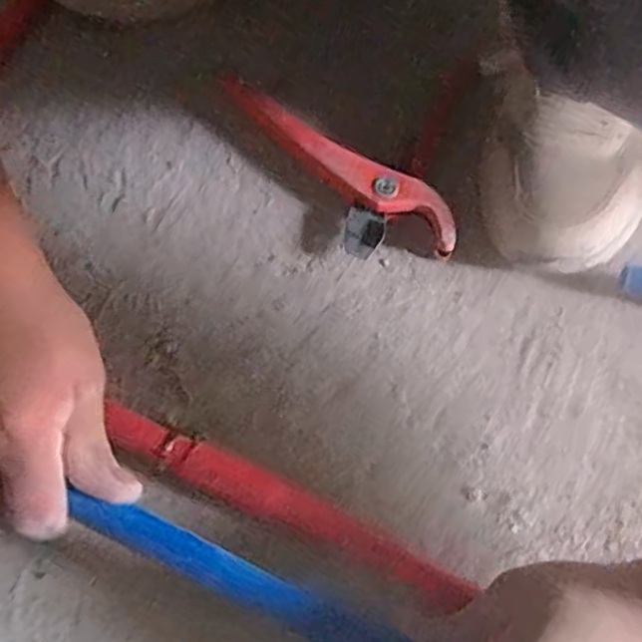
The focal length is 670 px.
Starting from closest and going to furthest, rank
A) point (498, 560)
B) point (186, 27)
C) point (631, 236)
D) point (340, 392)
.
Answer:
point (498, 560), point (340, 392), point (631, 236), point (186, 27)

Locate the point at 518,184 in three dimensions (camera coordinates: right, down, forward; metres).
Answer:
(0.130, -0.089, 0.437)

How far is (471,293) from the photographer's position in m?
0.45

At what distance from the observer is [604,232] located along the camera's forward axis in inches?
17.06

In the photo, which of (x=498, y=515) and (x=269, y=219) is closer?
(x=498, y=515)

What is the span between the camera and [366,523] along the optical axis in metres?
0.37

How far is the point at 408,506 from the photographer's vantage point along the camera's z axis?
381mm

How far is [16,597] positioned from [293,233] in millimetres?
272

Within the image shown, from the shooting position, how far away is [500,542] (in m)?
0.37

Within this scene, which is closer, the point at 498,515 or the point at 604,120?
the point at 498,515

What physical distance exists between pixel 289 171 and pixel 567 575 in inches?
12.38

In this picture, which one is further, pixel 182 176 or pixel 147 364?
pixel 182 176

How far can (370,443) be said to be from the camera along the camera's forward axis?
0.40 m

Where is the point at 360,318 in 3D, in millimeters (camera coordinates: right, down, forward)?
(26, -2, 433)

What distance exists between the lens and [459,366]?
1.388 feet

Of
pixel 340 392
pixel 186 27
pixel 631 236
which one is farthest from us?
pixel 186 27

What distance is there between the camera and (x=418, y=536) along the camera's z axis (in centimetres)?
37.3

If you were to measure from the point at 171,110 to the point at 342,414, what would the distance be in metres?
0.27

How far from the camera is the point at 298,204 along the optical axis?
470mm

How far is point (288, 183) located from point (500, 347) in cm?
18.6

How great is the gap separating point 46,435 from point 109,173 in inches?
9.31

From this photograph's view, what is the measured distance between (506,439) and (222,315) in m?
0.19

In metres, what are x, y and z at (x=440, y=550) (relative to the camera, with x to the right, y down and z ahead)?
(0.066, 0.127, 0.369)
